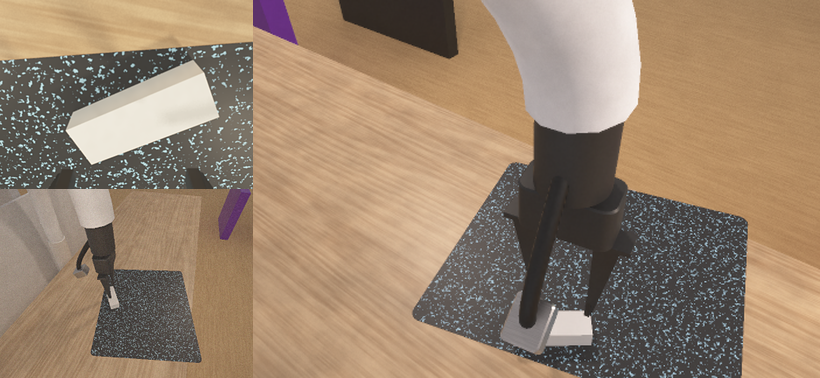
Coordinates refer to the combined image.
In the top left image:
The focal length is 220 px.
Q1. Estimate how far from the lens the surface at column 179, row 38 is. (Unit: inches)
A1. It's about 4.8 inches away.

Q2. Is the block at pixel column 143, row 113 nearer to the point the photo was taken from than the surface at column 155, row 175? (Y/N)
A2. Y.

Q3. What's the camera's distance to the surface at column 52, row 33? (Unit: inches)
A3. About 4.8 inches from the camera.

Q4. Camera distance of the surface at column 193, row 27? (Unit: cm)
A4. Roughly 12.0 centimetres from the viewpoint.

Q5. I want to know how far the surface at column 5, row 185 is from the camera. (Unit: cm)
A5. The depth is 17.7 centimetres.

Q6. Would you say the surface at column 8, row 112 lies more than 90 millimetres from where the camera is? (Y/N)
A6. Y.

